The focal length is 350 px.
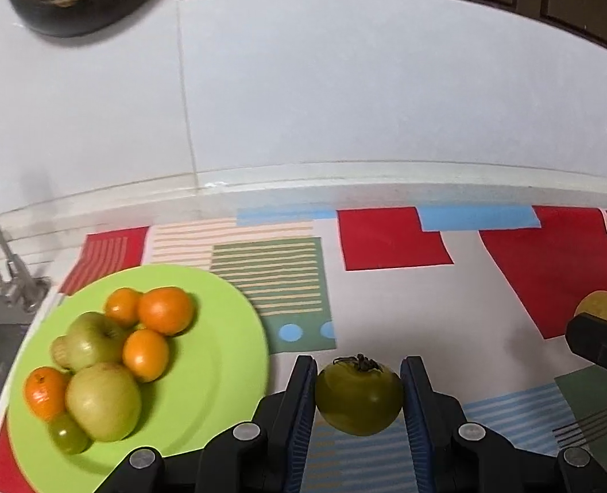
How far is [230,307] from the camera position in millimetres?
264

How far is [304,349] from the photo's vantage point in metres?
0.250

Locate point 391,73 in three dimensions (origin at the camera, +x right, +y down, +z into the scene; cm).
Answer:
(8.1, -17.4, 31.4)

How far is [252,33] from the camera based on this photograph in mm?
286

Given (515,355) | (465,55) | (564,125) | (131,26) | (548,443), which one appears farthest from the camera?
(564,125)

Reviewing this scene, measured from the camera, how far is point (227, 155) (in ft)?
1.183

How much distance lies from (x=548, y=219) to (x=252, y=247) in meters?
0.351

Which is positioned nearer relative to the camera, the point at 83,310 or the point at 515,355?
the point at 515,355

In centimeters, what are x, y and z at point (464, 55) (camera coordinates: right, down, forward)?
(15.6, -20.3, 29.8)

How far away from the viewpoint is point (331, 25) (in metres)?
0.285

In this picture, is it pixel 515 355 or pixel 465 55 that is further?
pixel 465 55

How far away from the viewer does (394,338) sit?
0.827ft

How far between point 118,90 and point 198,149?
4.49 inches

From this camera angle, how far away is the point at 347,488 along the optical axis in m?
0.164

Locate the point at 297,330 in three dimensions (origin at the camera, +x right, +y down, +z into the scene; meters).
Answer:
(-0.005, 0.064, 0.265)

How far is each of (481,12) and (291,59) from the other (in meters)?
0.199

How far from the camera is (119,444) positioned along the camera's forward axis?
0.182m

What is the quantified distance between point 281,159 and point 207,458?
0.333 meters

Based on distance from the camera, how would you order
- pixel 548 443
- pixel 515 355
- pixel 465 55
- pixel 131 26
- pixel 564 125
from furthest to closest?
pixel 564 125
pixel 465 55
pixel 131 26
pixel 515 355
pixel 548 443

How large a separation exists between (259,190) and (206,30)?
0.583ft

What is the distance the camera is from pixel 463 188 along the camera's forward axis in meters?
0.372

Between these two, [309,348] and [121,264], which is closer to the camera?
[309,348]

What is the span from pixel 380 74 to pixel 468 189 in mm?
166
